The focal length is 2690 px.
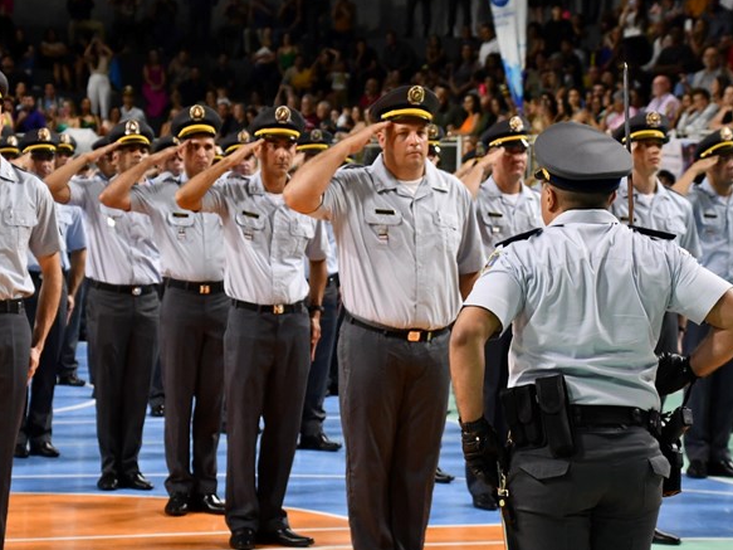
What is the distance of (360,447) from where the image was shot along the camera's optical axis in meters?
12.2

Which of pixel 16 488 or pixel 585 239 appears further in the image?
pixel 16 488

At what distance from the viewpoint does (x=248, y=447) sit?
47.2 ft

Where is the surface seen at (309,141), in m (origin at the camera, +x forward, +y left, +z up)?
(19.91, 0.42, 0.98)

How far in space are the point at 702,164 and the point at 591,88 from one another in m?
17.0

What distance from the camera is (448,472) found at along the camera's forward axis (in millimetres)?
18837

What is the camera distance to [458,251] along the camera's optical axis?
1281cm

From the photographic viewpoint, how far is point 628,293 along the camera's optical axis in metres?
7.82

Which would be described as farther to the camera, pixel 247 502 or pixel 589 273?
pixel 247 502

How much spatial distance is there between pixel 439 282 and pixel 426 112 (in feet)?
2.55

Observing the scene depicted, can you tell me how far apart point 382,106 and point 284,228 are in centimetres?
272

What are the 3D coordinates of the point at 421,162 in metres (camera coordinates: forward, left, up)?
(12.57, -0.26, 0.52)

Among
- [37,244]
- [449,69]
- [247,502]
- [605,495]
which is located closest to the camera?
[605,495]

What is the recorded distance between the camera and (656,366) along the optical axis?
8118 mm

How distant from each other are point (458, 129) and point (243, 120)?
502cm

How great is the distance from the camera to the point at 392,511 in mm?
12304

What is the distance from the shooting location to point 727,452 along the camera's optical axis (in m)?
18.8

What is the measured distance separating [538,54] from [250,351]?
25.4 m

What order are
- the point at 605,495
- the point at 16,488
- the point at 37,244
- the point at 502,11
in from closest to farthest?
the point at 605,495 → the point at 37,244 → the point at 16,488 → the point at 502,11

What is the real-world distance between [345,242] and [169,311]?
13.1 ft

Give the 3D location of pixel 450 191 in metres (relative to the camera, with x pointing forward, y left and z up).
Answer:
(12.65, -0.39, 0.39)

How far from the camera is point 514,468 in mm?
7831

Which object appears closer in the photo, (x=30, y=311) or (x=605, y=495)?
(x=605, y=495)
